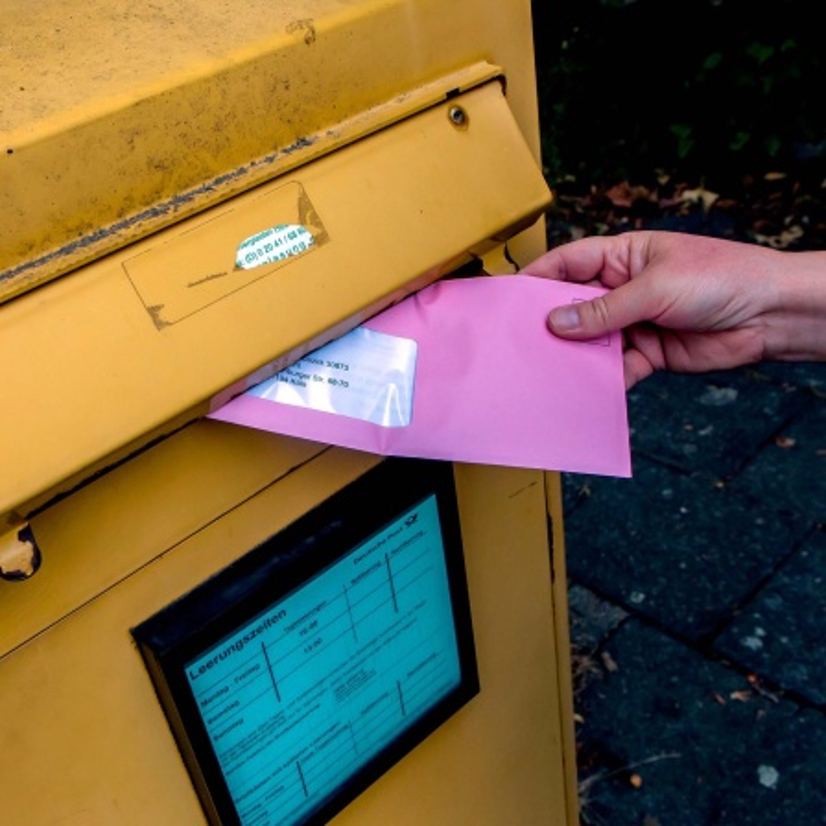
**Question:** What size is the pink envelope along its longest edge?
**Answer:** 21.5 cm

